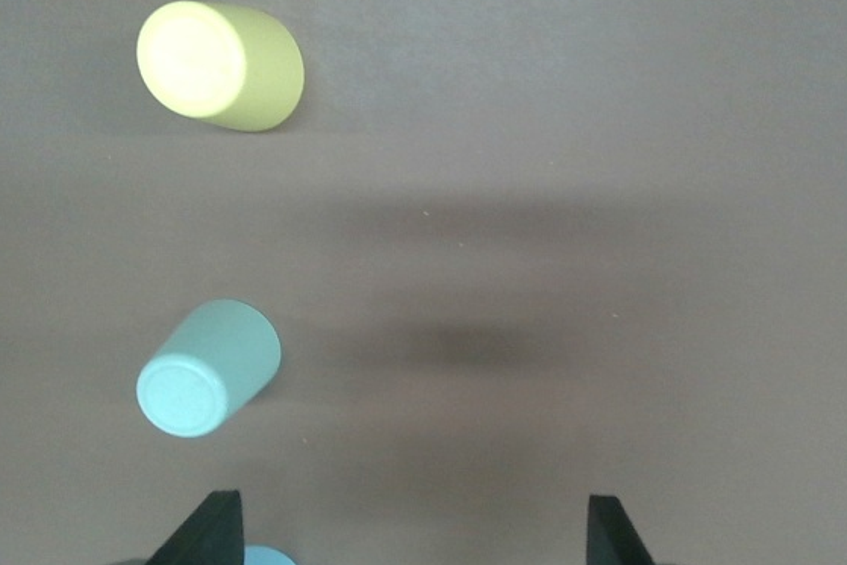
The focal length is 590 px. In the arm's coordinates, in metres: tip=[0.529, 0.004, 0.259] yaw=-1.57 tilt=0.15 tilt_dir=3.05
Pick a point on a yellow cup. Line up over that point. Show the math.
Yellow cup: pixel (221, 64)
Where the gripper would land: (445, 280)
Error right in the picture ≈ -0.110 m
Error up in the picture ≈ 0.136 m
Picture right, in the arm's axes = (cos(yaw), sin(yaw)) = (cos(-1.57), sin(-1.57)) = (0.001, -1.000)
Picture up, in the arm's axes = (-sin(yaw), cos(yaw)) = (1.000, 0.001)
Move = error right · picture right + error up · picture up = -0.110 · (0.001, -1.000) + 0.136 · (1.000, 0.001) = (0.136, 0.110) m
Goal = tip + move = (0.529, 0.004) + (0.136, 0.110) = (0.665, 0.114) m
Length of the move = √(0.136² + 0.110²) = 0.175 m
Lined up already (within 0.02 m)? 0.175 ≥ 0.02, so no
